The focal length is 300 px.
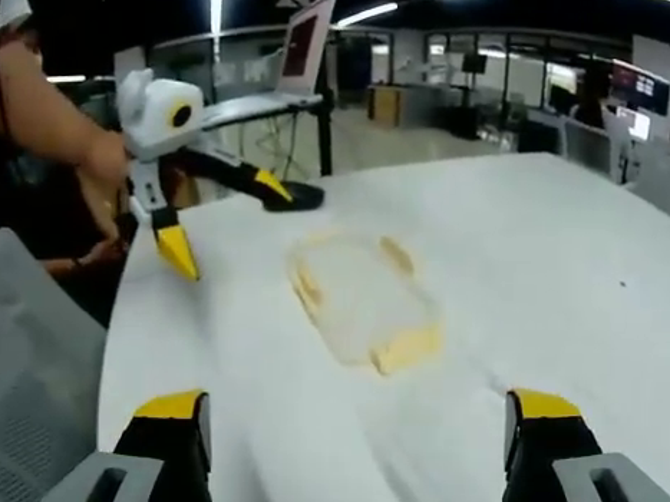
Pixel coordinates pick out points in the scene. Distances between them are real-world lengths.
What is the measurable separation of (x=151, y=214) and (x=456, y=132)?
5022 mm

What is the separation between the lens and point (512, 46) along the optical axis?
3.658 meters

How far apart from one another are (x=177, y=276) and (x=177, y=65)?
5997 mm

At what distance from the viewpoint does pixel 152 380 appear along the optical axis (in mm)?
211

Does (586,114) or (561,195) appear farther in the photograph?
(586,114)

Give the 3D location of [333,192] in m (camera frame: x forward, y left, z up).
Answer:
(0.523, 0.003, 0.101)

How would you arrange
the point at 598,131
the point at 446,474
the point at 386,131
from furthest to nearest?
the point at 386,131 > the point at 598,131 > the point at 446,474

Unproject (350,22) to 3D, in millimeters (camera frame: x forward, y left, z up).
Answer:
(4439, -209, 4218)

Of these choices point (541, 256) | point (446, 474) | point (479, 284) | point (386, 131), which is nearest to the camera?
point (446, 474)

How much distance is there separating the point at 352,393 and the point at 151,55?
6.443 meters

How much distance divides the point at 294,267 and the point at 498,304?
224 millimetres

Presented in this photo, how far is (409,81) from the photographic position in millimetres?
4765

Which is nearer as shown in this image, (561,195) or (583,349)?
(583,349)

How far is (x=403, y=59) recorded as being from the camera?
15.199 feet

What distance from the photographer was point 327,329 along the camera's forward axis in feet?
0.855

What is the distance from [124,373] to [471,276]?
370 millimetres

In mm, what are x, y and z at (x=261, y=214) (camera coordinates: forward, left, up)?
(465, 115, 57)

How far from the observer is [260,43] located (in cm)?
449.3

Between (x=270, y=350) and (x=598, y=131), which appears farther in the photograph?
(x=598, y=131)

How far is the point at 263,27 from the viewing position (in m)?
4.332

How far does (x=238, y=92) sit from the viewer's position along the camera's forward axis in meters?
4.819

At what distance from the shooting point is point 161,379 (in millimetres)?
213

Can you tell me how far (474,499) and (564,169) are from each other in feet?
2.988
